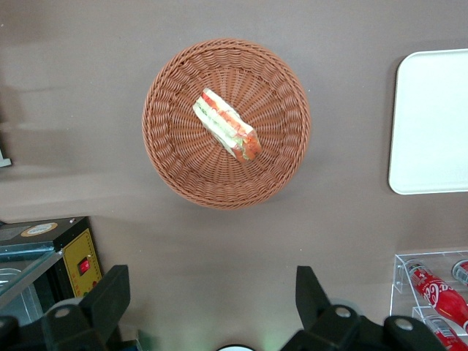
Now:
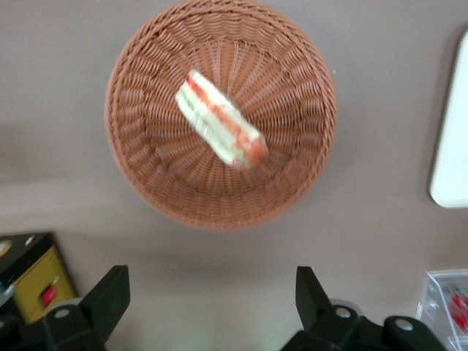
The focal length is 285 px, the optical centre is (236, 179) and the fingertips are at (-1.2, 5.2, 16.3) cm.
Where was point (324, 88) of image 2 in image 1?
[300, 101]
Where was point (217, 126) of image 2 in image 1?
[224, 124]
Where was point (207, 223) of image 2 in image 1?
[214, 203]
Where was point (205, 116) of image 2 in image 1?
[215, 118]
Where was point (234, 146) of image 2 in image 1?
[235, 136]
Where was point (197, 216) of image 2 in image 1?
[207, 198]
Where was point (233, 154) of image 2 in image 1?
[235, 142]
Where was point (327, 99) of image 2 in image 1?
[302, 108]
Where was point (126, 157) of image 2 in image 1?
[155, 150]
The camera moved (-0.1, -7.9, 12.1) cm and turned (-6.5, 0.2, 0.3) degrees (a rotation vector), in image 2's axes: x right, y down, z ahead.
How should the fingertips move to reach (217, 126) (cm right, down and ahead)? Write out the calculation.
Same point in image 1: (224, 124)
Lens distortion: small
Corrected for the turn = (224, 124) rotated by (6.5, -0.2, -0.3) degrees = (222, 90)
Shift in y = 90 − 126 = -36 px
Pixels from centre = 90 − 179 = -89 px
Depth = (focal length × move down − pixels from centre × move ahead) ÷ shift = (285 × (-7.9) − (-89) × 12.1) ÷ (-36) = (-2251.5 − (-1076.9)) ÷ (-36) = -1174.6 ÷ (-36) = 32.6 cm
Right of the camera = (x − centre x) × depth ÷ focal length = (217 − 236) × 32.6 ÷ 285 = -2.2 cm
Down from the camera = (y − centre y) × depth ÷ focal length = (126 − 179) × 32.6 ÷ 285 = -6.1 cm
From the fingertips = (right, down, depth) − fingertips = (-2.2, -6.1, 32.6) − (-1.2, 5.2, 16.3) = (-1.0, -11.3, 16.3) cm
Is that point where the fingertips would close? no
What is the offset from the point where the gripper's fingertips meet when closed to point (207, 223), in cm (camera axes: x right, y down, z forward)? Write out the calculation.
Same point in image 1: (214, 203)
Lens distortion: small
Corrected for the turn = (214, 203) rotated by (6.5, -0.2, -0.3) degrees = (213, 171)
Shift in y = 171 − 223 = -52 px
Pixels from centre = 171 − 179 = -8 px
Depth = (focal length × move down − pixels from centre × move ahead) ÷ shift = (285 × (-7.9) − (-8) × 12.1) ÷ (-52) = (-2251.5 − (-96.8)) ÷ (-52) = -2154.7 ÷ (-52) = 41.4 cm
Right of the camera = (x − centre x) × depth ÷ focal length = (207 − 236) × 41.4 ÷ 285 = -4.2 cm
Down from the camera = (y − centre y) × depth ÷ focal length = (223 − 179) × 41.4 ÷ 285 = 6.4 cm
From the fingertips = (right, down, depth) − fingertips = (-4.2, 6.4, 41.4) − (-1.2, 5.2, 16.3) = (-3.0, 1.2, 25.1) cm
Is that point where the fingertips would close? no
